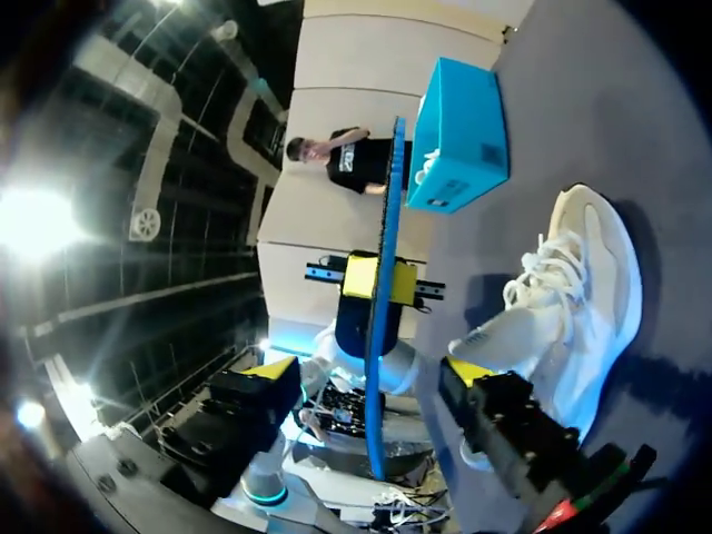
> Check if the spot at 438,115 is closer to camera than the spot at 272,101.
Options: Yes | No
Yes
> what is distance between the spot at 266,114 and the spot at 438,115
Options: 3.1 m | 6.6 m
6.6 m
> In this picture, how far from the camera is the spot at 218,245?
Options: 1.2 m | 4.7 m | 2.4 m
4.7 m
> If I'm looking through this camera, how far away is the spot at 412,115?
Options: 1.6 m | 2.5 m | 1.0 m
1.6 m
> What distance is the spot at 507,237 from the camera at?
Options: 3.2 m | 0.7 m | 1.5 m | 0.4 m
0.4 m
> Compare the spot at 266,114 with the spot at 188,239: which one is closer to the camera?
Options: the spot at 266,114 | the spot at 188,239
the spot at 188,239
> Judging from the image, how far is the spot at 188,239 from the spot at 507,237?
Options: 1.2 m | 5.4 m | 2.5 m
5.4 m
